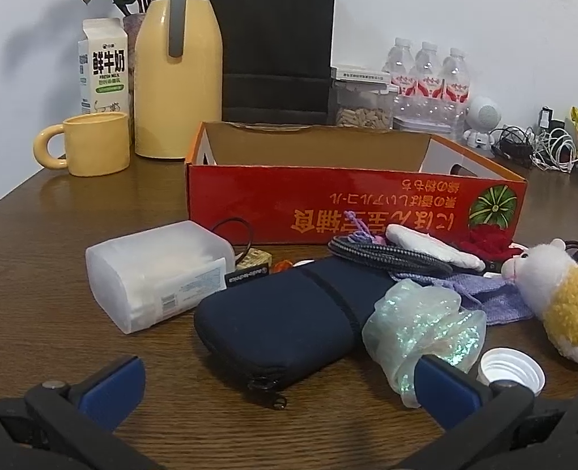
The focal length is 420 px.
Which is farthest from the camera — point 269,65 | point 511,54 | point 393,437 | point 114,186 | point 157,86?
point 511,54

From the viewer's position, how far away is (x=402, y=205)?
0.363 m

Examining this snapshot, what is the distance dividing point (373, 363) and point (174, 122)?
0.481 metres

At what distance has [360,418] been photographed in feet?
0.645

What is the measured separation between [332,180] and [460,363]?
0.638 ft

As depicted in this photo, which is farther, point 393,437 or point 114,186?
point 114,186

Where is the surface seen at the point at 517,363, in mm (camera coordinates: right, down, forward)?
(134, 73, 212)

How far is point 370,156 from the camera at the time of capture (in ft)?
1.895

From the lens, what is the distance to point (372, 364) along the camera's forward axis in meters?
0.235

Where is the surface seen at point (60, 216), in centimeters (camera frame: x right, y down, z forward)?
(-24.2, -2.1, 40.4)

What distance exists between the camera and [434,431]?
0.188 meters

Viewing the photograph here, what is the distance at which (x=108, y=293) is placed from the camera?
0.244 metres

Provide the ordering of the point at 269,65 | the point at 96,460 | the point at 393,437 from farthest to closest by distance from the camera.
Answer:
1. the point at 269,65
2. the point at 393,437
3. the point at 96,460

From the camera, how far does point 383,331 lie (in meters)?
0.205

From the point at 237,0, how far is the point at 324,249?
536 millimetres

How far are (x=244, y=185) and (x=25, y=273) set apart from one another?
196mm

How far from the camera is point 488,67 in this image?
0.840 meters

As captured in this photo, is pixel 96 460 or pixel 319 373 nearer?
pixel 96 460

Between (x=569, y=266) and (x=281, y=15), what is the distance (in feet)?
2.054

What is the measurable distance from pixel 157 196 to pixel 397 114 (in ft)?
1.792

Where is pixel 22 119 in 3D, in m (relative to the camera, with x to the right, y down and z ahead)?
(-0.596, -0.266, 0.793)

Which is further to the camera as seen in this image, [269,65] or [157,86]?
[269,65]

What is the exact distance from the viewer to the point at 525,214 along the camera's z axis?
50.9 centimetres
